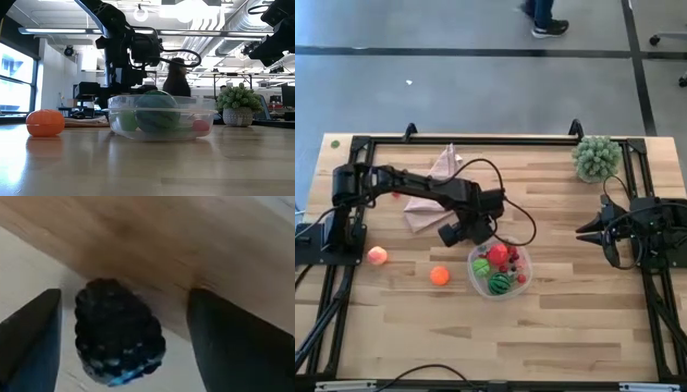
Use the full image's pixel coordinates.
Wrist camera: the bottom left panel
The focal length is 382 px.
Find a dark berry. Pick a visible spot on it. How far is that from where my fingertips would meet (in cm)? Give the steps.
Where the fingertips would meet: at (133, 311), depth ≈ 11.0 cm
Dark berry: at (117, 332), depth ≈ 9.1 cm
Forward = object depth − fingertip depth = 9.1 − 11.0 = -1.9 cm
Right of the fingertips ≈ -0.5 cm
Down from the fingertips ≈ 0.2 cm
Distance = √(forward² + right² + down²) = √((-1.9)² + (-0.5)² + 0.2²) = 2.0 cm
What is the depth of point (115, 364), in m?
0.090
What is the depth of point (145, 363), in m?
0.091
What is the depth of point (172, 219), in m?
0.107
